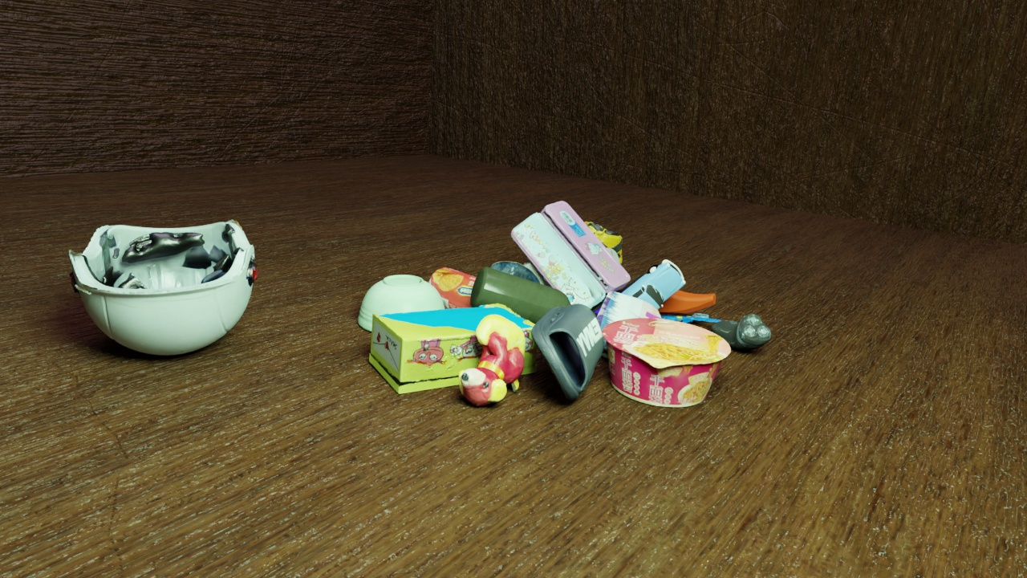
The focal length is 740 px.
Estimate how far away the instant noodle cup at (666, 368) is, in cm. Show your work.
Opposite edges: (608, 352), (730, 352)
Actual span across the view ≈ 17.4 cm
Apparent span = 730 − 608 = 122 px
Depth = focal length × actual span ÷ apparent span = 740 × 17.4 ÷ 122 = 105.5 cm
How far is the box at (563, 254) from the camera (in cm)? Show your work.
Opposite edges: (527, 217), (605, 296)
Actual span across the view ≈ 21.0 cm
Apparent span = √((605 − 527)² + (296 − 217)²) = 111 px
Depth = focal length × actual span ÷ apparent span = 740 × 21.0 ÷ 111 = 140.0 cm
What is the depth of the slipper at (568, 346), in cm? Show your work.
Opposite edges: (544, 313), (586, 387)
Actual span across the view ≈ 12.0 cm
Apparent span = √((586 − 544)² + (387 − 313)²) = 85 px
Depth = focal length × actual span ÷ apparent span = 740 × 12.0 ÷ 85 = 104.5 cm
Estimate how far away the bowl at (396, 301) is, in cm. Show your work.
Opposite edges: (357, 321), (441, 295)
Actual span across the view ≈ 14.7 cm
Apparent span = √((441 − 357)² + (321 − 295)²) = 88 px
Depth = focal length × actual span ÷ apparent span = 740 × 14.7 ÷ 88 = 123.6 cm
